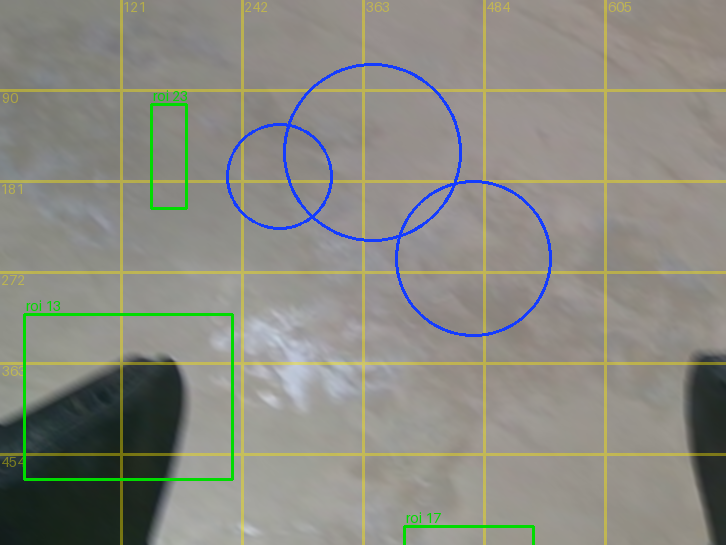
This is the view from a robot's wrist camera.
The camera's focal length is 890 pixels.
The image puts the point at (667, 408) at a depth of 16 in.
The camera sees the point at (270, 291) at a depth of 16 in.
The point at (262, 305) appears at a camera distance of 16 in.
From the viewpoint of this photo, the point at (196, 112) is 17 in away.
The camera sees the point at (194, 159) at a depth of 17 in.
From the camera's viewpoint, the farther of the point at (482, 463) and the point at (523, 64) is the point at (523, 64).
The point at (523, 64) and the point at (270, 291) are 7 in apart.
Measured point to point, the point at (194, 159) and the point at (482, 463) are 8 in apart.
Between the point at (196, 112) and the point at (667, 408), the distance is 10 in.
